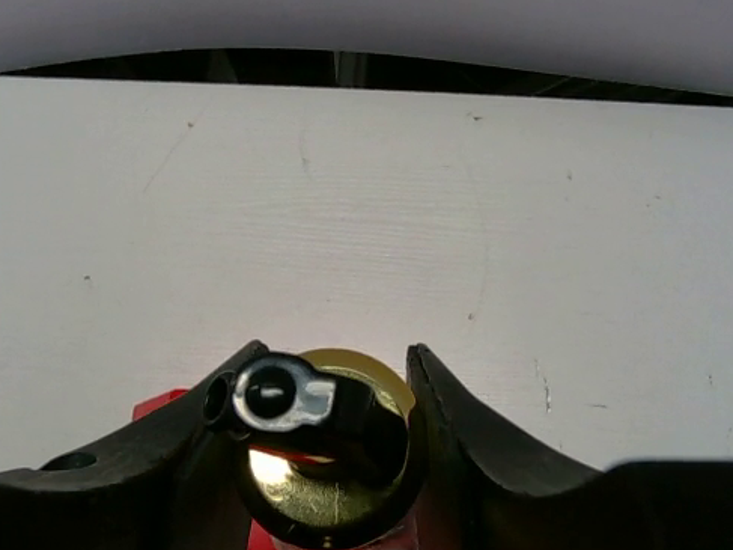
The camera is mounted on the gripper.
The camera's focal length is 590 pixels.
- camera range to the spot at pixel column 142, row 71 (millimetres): 493
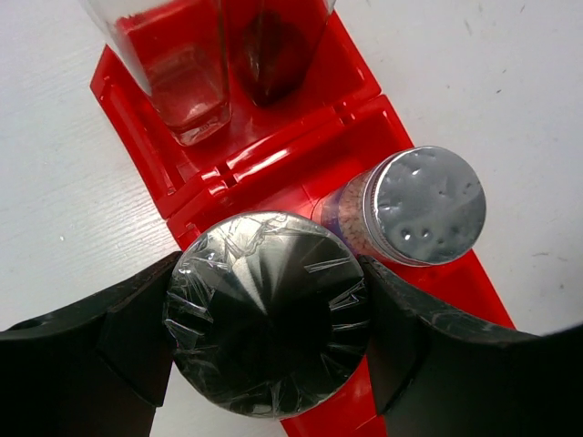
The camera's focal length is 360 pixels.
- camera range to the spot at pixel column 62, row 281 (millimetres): 288
